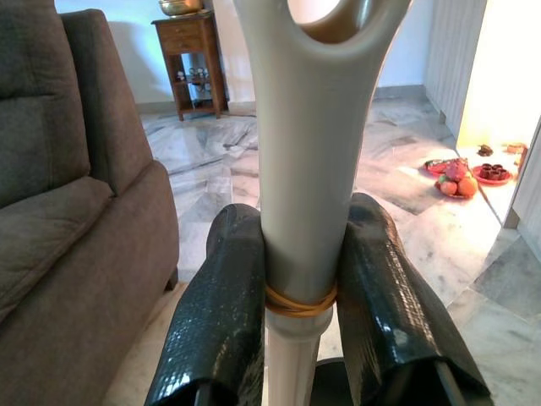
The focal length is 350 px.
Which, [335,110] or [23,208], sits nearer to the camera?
[335,110]

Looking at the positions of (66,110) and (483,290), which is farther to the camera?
(483,290)

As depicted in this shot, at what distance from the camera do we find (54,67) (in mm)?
766

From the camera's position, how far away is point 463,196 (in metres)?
1.604

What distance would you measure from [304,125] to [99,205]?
32.78 inches

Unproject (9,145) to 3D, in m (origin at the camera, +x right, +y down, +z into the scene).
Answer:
(-0.600, -0.125, 0.777)

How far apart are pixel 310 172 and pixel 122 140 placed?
2.904 feet

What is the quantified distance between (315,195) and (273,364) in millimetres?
73

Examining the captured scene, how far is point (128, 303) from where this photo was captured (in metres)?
0.791

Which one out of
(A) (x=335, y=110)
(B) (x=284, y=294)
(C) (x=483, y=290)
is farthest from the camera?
(C) (x=483, y=290)

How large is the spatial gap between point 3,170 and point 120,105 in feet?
0.978

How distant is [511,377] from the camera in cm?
90.8

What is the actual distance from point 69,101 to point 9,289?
1.433 ft

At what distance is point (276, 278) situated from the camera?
84 millimetres

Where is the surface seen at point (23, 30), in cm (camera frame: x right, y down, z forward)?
(-54.6, -37.0, 74.8)

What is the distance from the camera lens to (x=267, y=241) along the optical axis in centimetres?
8.2

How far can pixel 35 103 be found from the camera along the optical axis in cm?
76.6

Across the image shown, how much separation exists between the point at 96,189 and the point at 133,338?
37.3cm

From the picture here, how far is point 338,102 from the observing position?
0.201ft

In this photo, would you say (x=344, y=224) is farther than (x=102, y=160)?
No

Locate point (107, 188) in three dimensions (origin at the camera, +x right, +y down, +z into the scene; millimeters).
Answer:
(-402, -31, 827)

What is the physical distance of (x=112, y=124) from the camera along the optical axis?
32.52 inches

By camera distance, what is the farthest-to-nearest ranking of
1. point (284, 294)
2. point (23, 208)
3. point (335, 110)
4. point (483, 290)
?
point (483, 290) → point (23, 208) → point (284, 294) → point (335, 110)
